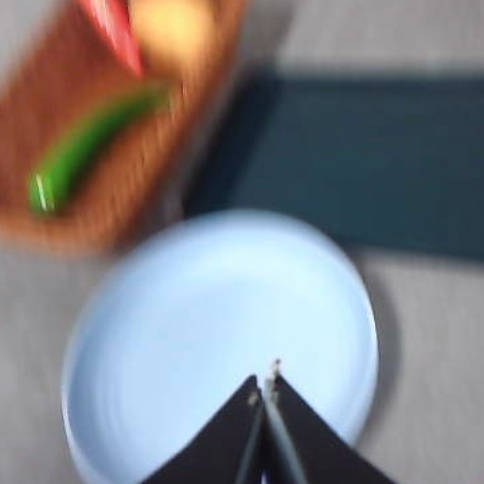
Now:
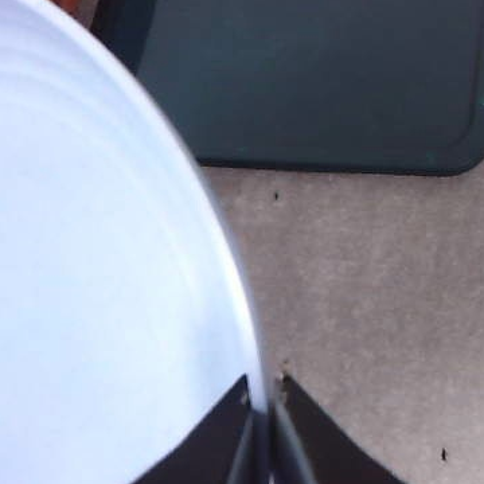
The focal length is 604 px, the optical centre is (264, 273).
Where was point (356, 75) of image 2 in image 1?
[449, 184]
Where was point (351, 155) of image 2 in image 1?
[439, 246]
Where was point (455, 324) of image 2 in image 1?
out of view
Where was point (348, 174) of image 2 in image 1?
[435, 262]
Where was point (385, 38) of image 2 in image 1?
[477, 157]
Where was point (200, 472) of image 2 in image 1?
on the gripper
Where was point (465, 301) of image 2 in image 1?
out of view
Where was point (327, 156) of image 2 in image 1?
[417, 245]
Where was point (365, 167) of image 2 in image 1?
[451, 258]
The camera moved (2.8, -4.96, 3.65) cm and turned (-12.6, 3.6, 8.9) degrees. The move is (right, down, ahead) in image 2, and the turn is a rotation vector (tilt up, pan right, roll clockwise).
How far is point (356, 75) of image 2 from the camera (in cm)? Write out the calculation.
Match in image 1: (449, 184)
Lens distortion: small
Without the rotation = (449, 184) rotated by (12.6, -3.6, -8.9) degrees = (391, 18)
Parallax in y = 18 - 75 = -57 px
Pixels from centre = 18 - 273 = -255 px
Depth = (focal length × move down - pixels from centre × move ahead) / parallax = (604 × (-4.96) - (-255) × 3.65) / (-57) = (-2995.84 - (-930.75)) / (-57) = -2065.09 / (-57) = 36.2 cm
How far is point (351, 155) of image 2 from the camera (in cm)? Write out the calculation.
Match in image 1: (439, 246)
Lens distortion: small
Without the rotation = (439, 246) rotated by (12.6, -3.6, -8.9) degrees = (388, 86)
Parallax in y = 86 - 155 = -69 px
Pixels from centre = 86 - 273 = -187 px
Depth = (focal length × move down - pixels from centre × move ahead) / parallax = (604 × (-4.96) - (-187) × 3.65) / (-69) = (-2995.84 - (-682.55)) / (-69) = -2313.29 / (-69) = 33.5 cm
